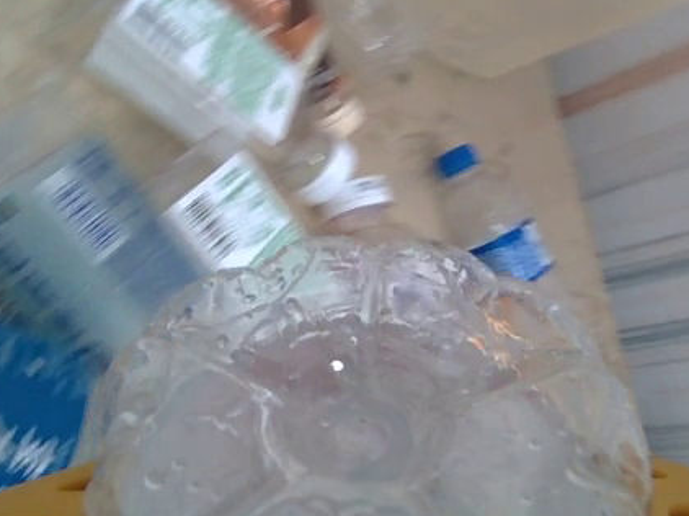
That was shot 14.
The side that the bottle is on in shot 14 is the right.
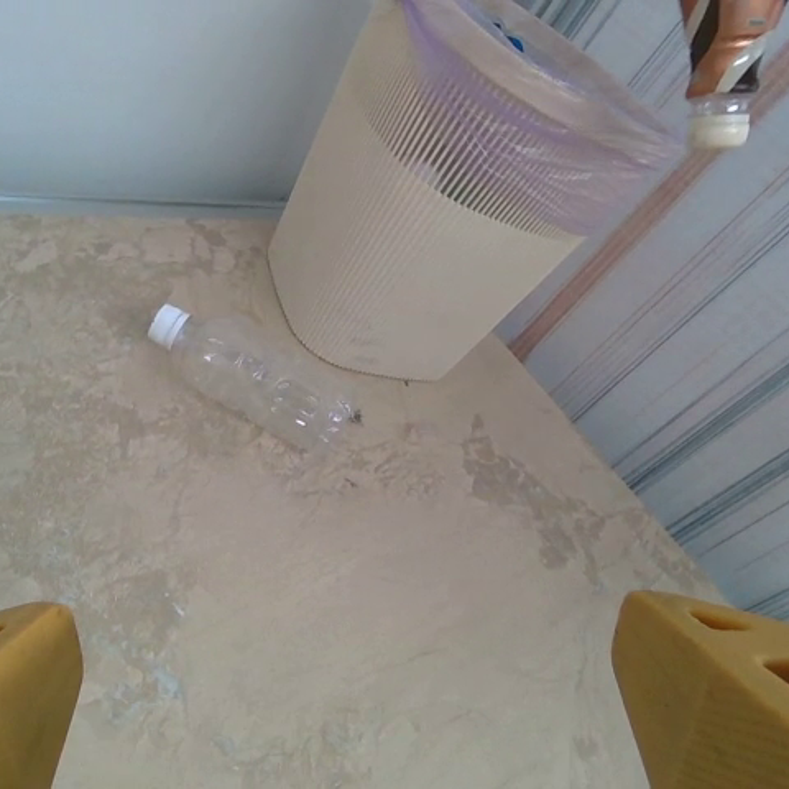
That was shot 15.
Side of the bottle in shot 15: left.
